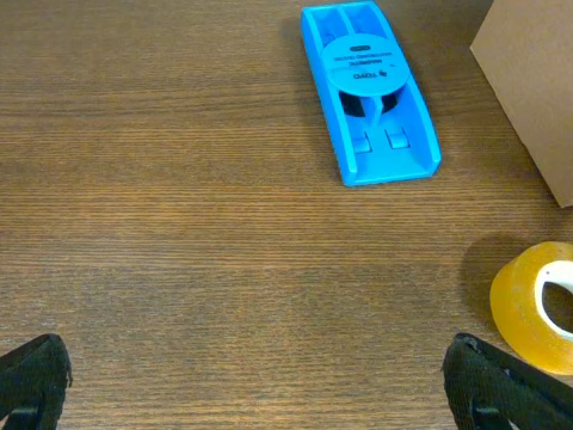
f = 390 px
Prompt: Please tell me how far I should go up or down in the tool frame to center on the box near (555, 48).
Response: The gripper should go 6.3 cm up.

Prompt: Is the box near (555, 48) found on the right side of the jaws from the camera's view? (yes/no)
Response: Yes.

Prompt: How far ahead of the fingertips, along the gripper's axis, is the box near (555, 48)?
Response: The box near (555, 48) is 14.4 cm ahead.

